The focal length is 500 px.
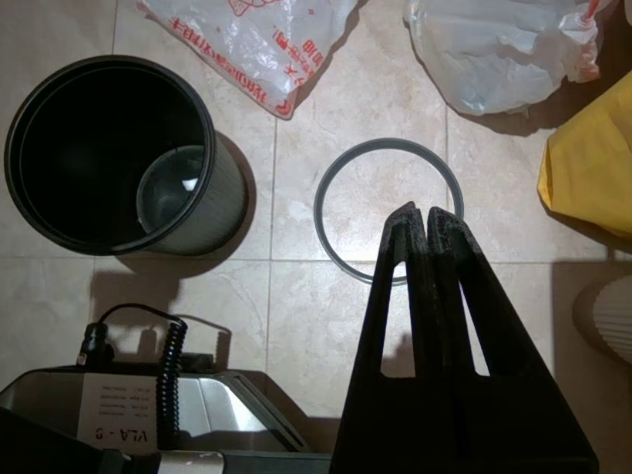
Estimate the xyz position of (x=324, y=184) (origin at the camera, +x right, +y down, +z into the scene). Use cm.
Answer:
(1.7, -9.1, 87.3)

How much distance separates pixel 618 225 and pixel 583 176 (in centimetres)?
8.9

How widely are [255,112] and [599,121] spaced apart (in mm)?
569

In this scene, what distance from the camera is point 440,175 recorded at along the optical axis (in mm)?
849

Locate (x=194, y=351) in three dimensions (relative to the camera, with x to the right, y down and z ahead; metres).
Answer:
(-0.200, 0.193, 0.865)

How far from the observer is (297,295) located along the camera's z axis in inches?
33.62

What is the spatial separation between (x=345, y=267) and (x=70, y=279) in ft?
1.560

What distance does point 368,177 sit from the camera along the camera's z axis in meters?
0.866

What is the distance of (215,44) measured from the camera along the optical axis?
85.1cm

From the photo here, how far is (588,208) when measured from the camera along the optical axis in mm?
703

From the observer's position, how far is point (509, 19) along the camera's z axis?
0.679 metres

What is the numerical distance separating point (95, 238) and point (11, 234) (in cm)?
31.9

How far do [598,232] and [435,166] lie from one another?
12.11 inches

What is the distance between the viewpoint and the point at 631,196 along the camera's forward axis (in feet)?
2.053

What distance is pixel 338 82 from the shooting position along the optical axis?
898 millimetres

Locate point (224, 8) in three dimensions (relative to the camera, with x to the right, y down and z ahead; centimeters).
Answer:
(-14.3, -36.6, 82.1)

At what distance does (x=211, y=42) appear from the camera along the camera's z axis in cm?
85.2

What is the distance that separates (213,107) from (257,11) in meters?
0.196
